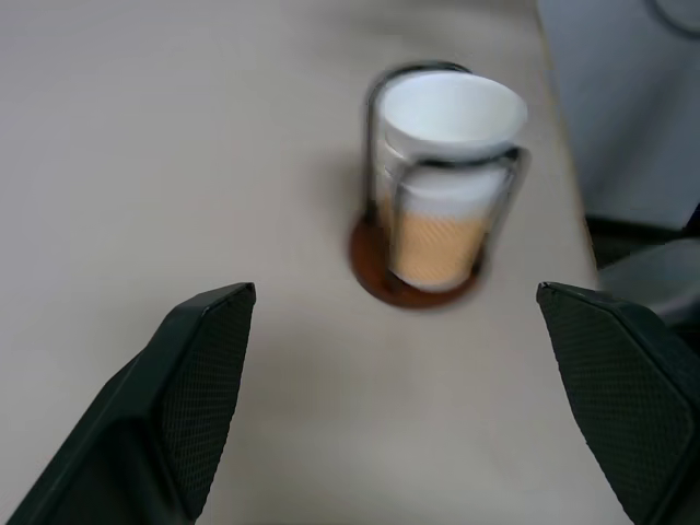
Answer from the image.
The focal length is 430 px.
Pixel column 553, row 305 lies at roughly 10 cm from the camera.
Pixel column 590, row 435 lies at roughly 8 cm from the camera.
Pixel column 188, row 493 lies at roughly 7 cm from the camera.
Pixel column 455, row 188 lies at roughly 21 cm from the camera.
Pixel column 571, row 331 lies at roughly 9 cm from the camera.
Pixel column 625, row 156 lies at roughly 96 cm from the camera.
